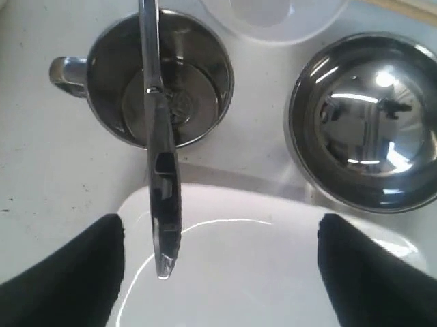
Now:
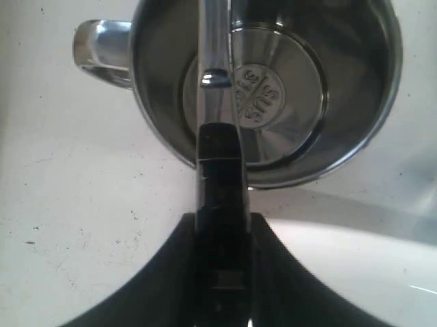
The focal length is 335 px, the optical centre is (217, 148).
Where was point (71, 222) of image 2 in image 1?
[38, 194]
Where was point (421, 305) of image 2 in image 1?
[281, 241]
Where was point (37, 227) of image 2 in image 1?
[12, 199]
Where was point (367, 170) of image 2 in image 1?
[247, 154]
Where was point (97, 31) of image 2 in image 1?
[65, 63]
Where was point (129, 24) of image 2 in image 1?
[85, 59]
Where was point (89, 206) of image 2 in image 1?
[52, 182]
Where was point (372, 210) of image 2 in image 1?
[251, 180]
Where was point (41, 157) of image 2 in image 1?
[15, 147]
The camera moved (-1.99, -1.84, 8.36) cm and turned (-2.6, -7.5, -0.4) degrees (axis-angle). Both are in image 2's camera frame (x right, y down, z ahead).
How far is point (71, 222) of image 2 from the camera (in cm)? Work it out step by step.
Same point in image 1: (38, 194)
Lens distortion: small
Without the rotation = (38, 194) rotated by (2.6, 7.5, 0.4) degrees = (91, 175)
Shift in y = 175 − 222 = -47 px
Pixels from centre = 175 − 148 = 27 px
Depth = (focal length × move down − pixels from centre × move ahead) ÷ shift = (335 × (-1.84) − 27 × 8.36) ÷ (-47) = (-616.4 − 225.72) ÷ (-47) = -842.12 ÷ (-47) = 17.9 cm
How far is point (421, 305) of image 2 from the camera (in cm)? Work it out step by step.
Same point in image 1: (281, 241)
Lens distortion: small
Without the rotation = (281, 241) rotated by (2.6, 7.5, 0.4) degrees = (326, 228)
Shift in x = 326 − 421 = -95 px
Pixels from centre = 326 − 217 = 109 px
Depth = (focal length × move right − pixels from centre × move ahead) ÷ shift = (335 × (-1.99) − 109 × 8.36) ÷ (-95) = (-666.65 − 911.24) ÷ (-95) = -1577.89 ÷ (-95) = 16.6 cm
